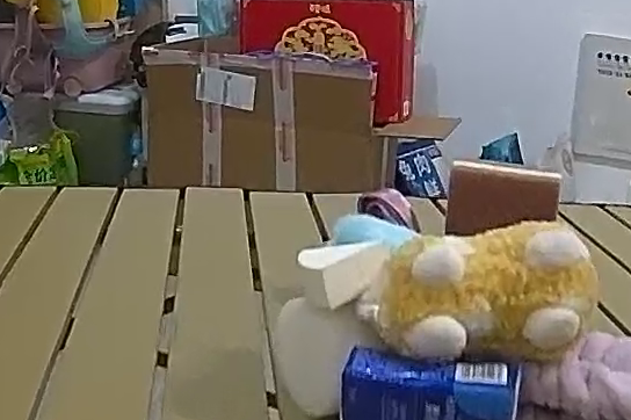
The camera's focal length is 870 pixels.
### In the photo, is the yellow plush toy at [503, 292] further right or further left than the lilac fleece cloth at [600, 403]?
left

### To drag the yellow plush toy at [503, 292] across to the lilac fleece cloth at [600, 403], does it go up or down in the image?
down

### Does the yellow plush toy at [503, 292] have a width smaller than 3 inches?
yes

